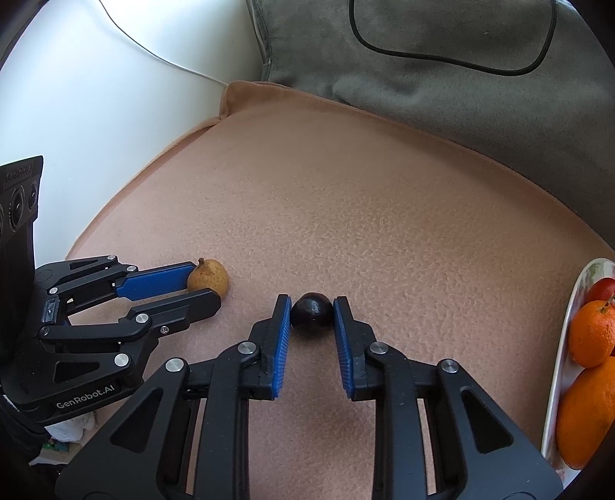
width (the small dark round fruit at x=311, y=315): 0.9 inches
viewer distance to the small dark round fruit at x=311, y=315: 4.4 inches
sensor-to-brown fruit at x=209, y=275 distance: 5.2 inches
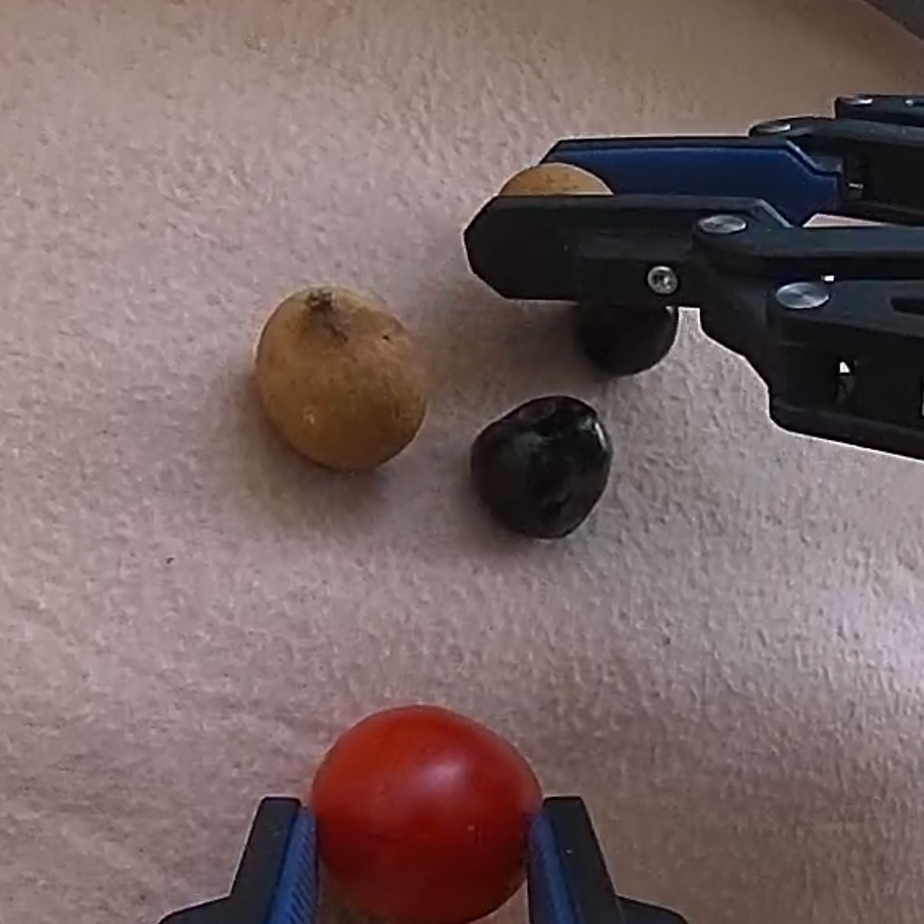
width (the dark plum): 1.0 inches
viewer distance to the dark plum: 6.4 inches
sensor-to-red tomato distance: 4.6 inches
